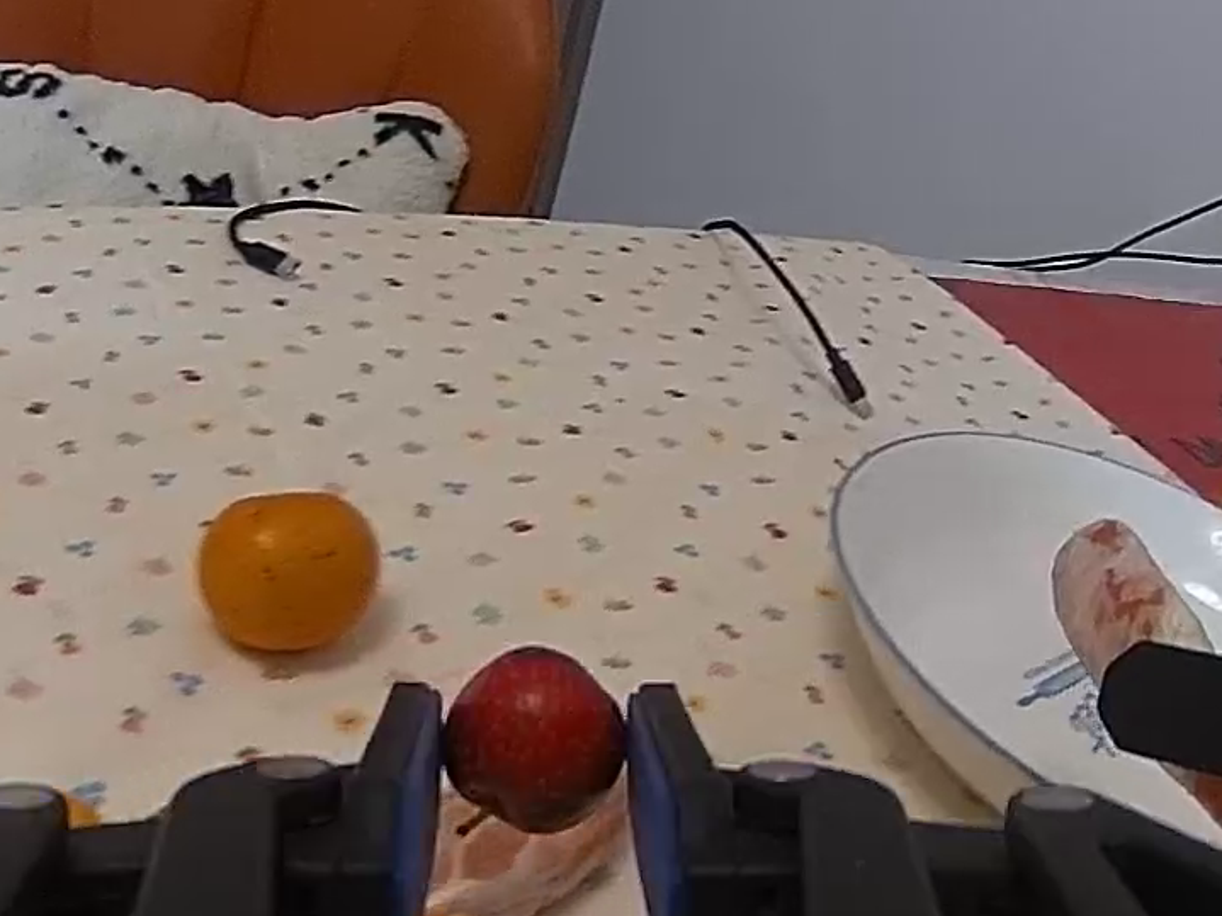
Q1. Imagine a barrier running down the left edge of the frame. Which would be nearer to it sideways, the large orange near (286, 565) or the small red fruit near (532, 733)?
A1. the large orange

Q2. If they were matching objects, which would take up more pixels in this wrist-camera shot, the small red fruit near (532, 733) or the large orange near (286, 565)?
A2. the small red fruit

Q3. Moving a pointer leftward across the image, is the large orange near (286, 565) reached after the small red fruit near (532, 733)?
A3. yes

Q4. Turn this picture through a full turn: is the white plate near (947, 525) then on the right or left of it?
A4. right

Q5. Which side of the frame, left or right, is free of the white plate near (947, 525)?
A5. left

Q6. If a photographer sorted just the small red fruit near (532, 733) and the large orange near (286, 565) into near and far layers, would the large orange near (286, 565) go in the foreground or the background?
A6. the background

